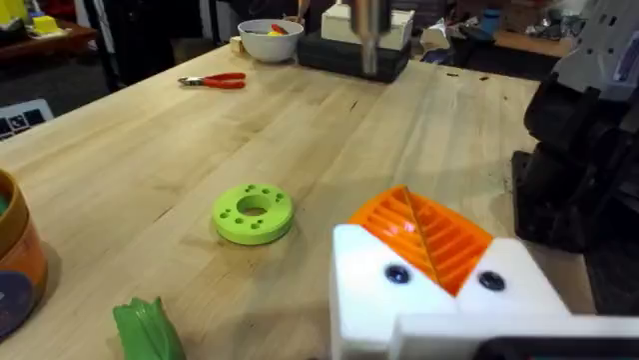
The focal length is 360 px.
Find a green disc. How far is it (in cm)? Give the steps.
Pixel: (254, 206)
Edges: (212, 214), (293, 214)
Span in the image = 293 − 212 = 81 px
Actual span ≈ 8.8 cm
Depth = focal length × actual span / span in the image = 360 × 8.8 / 81 = 39.1 cm
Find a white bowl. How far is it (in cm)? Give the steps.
Pixel: (272, 49)
Edges: (242, 40), (297, 40)
Span in the image = 297 − 242 = 55 px
Actual span ≈ 12.4 cm
Depth = focal length × actual span / span in the image = 360 × 12.4 / 55 = 81.2 cm
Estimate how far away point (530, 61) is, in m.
1.551
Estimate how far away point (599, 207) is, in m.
0.392
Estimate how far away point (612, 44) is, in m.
0.331
